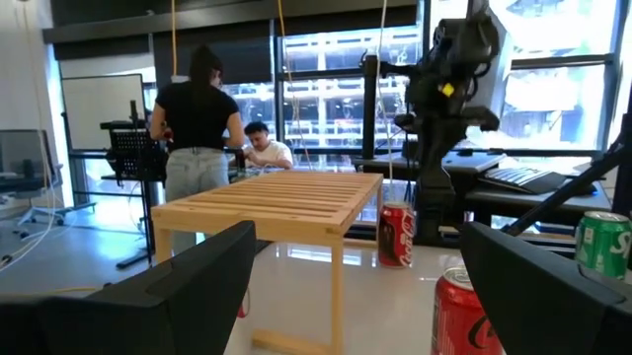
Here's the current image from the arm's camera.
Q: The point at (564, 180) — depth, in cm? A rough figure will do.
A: roughly 111 centimetres
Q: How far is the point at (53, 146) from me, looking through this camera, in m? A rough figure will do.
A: roughly 3.91 metres
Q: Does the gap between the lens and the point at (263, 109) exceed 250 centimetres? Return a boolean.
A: true
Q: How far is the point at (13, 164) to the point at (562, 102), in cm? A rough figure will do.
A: roughly 576 centimetres
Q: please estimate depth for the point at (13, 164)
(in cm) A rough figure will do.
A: roughly 369 centimetres
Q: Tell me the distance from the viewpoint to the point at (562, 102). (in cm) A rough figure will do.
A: roughly 272 centimetres
